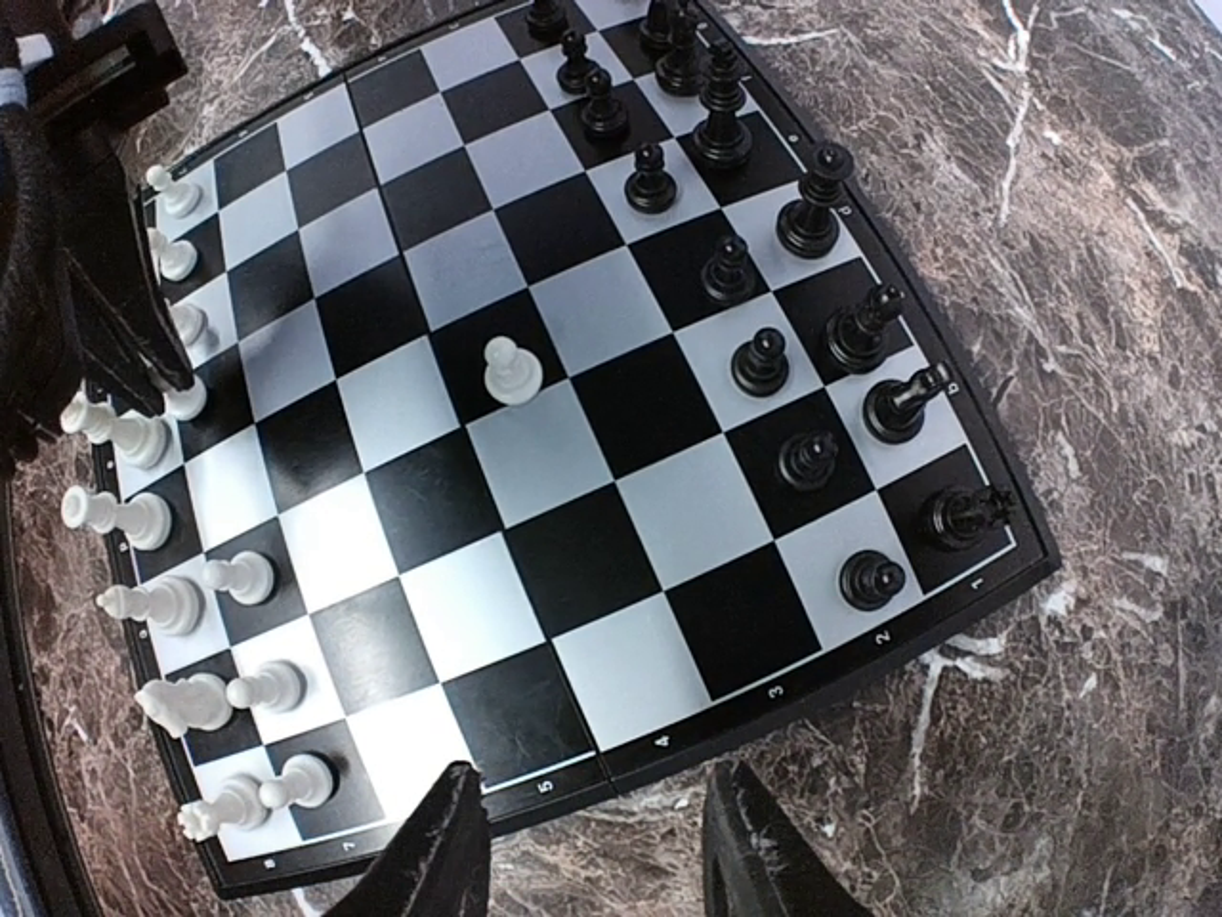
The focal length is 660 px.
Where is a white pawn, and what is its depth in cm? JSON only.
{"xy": [516, 371], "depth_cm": 17.4}
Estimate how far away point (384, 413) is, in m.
0.184
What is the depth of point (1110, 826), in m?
0.147
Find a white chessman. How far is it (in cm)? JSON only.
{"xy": [138, 438], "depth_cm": 18.2}
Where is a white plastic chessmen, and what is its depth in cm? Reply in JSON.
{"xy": [142, 520], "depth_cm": 17.5}
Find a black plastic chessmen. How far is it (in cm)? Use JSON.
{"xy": [808, 230], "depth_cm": 17.1}
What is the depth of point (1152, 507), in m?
0.168
